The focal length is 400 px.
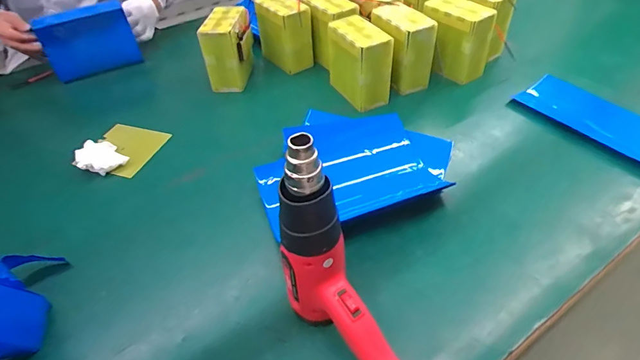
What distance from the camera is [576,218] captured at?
59.3 centimetres

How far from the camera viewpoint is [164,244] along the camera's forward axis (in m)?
0.679

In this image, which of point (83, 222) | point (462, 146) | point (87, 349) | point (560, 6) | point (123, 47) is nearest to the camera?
point (87, 349)

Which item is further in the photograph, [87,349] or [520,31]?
[520,31]

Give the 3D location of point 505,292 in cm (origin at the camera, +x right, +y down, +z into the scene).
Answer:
(24.5, 14.8, 52.7)

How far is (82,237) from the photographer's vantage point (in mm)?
646

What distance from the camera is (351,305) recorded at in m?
0.427

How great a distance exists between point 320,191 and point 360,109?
49.4 cm

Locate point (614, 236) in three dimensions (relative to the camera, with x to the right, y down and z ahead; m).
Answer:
(0.409, 0.079, 0.553)

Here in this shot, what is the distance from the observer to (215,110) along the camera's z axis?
0.896 meters

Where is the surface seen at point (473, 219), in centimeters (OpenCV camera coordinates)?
(23.8, 6.1, 61.9)

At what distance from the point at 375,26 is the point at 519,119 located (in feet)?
1.128

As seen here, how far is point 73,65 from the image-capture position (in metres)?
1.004

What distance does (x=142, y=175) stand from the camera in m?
0.753

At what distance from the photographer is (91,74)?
103.2cm

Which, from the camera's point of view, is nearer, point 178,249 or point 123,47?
point 178,249

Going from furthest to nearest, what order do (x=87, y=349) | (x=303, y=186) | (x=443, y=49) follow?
(x=443, y=49) → (x=87, y=349) → (x=303, y=186)

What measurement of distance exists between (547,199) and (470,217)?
133 millimetres

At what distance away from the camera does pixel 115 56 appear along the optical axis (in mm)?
1033

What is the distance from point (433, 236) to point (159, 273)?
44.3cm

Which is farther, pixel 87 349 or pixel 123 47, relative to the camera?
pixel 123 47

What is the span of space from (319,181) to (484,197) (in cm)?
39.2

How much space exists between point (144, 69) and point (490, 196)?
87.4cm
